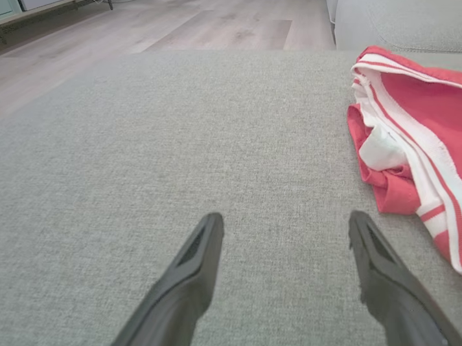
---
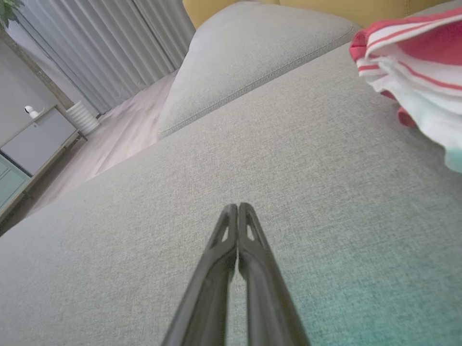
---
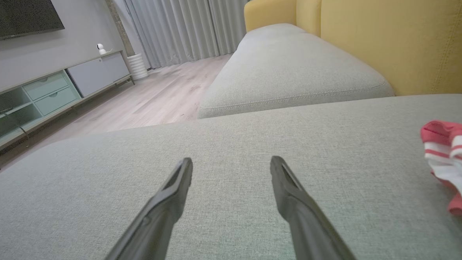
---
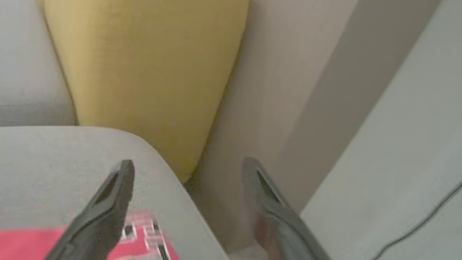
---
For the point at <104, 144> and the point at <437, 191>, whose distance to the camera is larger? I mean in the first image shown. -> the point at <104, 144>
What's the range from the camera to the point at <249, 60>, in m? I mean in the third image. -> 0.850 m
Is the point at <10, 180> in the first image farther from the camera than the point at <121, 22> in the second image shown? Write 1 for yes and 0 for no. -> 0
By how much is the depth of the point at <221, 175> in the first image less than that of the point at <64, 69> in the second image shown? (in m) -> 3.167 m
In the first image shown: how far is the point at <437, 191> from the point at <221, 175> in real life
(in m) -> 0.127 m
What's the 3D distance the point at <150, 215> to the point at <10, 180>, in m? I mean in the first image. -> 0.115 m
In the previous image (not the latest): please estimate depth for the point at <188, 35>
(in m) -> 3.440 m
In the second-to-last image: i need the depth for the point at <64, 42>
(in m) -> 2.240 m
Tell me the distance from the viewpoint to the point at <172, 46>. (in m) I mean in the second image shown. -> 3.259 m
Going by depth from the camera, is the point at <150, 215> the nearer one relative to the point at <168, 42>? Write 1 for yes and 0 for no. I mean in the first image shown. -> 1
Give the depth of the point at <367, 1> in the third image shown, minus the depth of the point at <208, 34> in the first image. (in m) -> -1.290 m
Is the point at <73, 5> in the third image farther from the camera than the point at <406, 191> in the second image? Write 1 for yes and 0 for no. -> 1
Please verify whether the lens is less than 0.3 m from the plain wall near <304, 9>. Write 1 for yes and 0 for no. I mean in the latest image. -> 0
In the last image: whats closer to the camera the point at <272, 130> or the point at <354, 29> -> the point at <354, 29>
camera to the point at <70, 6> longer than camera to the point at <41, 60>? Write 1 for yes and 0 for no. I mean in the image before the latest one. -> 1
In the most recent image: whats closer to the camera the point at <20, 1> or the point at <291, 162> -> the point at <291, 162>
